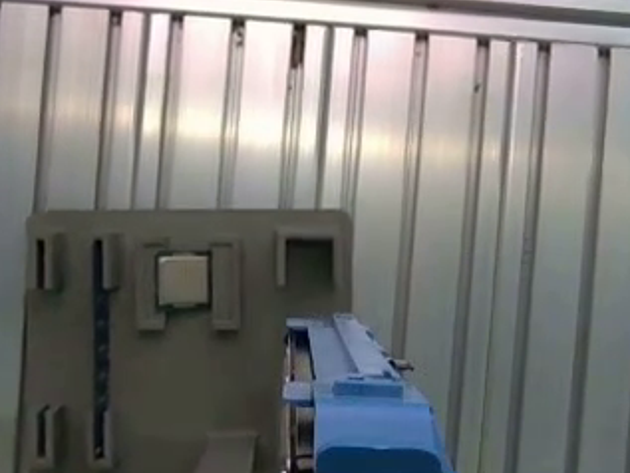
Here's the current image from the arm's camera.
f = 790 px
Now find how far the fixture at (183, 352) is from the spot at (118, 422).
62 mm
Range to the fixture at (183, 352)?
502 mm
Can you measure the spot at (8, 412) to the spot at (358, 163)?
279 mm
What distance is the spot at (110, 225) from the camera at?
500 mm
